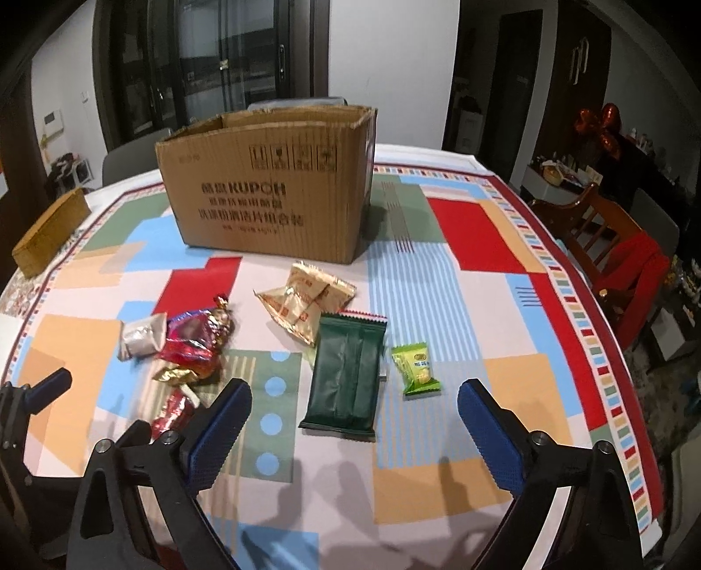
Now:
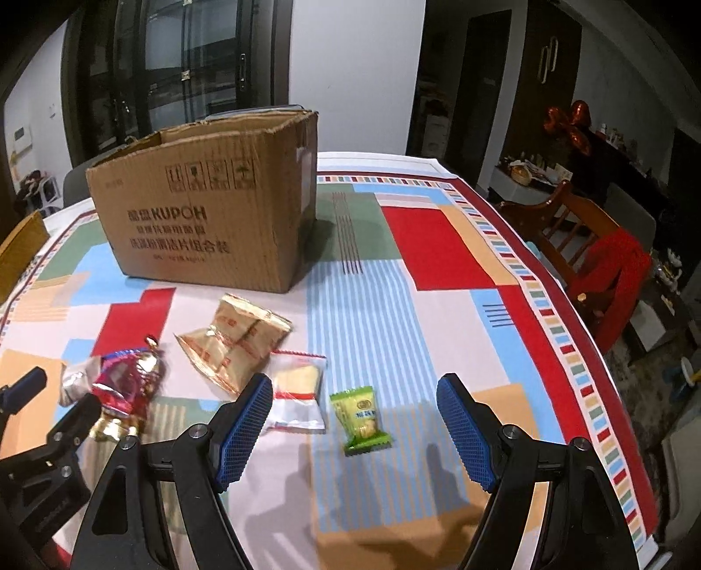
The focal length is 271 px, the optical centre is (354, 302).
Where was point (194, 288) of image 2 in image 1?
[261, 257]
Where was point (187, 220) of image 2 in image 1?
[266, 195]
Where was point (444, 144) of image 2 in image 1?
[478, 141]
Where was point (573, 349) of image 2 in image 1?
[592, 333]
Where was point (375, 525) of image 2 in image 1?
[429, 463]
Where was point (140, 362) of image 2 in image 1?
[212, 318]
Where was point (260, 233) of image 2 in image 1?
[335, 209]
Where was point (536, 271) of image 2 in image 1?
[562, 264]
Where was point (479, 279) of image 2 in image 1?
[512, 265]
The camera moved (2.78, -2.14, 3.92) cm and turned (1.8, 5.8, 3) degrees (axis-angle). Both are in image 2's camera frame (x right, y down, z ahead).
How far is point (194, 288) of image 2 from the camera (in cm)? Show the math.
In image 1: (261, 257)
Lens distortion: too large to triangulate
Depth ≈ 24.9 cm
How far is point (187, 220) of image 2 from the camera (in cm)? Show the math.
In image 1: (266, 195)
Lens distortion: too large to triangulate
Depth ≈ 19.2 cm
